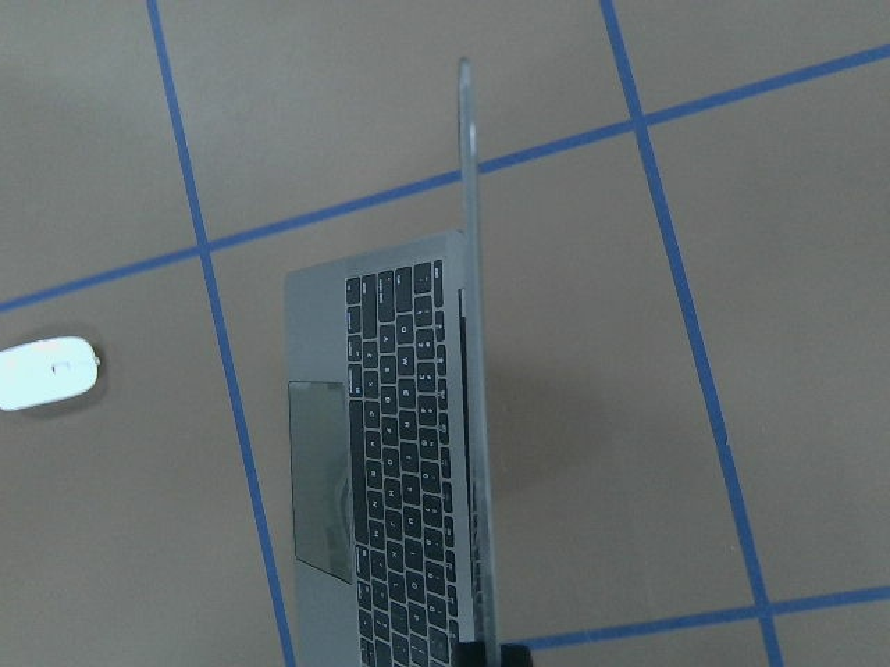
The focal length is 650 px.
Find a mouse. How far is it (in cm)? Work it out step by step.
Location: (53, 368)
Opposite edges: (41, 341), (53, 402)
Apparent size = √((53 − 41)² + (402 − 341)²) = 62 px
Physical size ≈ 5.4 cm
Depth = focal length × physical size ÷ apparent size = 650 × 5.4 ÷ 62 = 56.6 cm
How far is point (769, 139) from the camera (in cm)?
46.7
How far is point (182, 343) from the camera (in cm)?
55.7
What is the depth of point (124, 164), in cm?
58.8
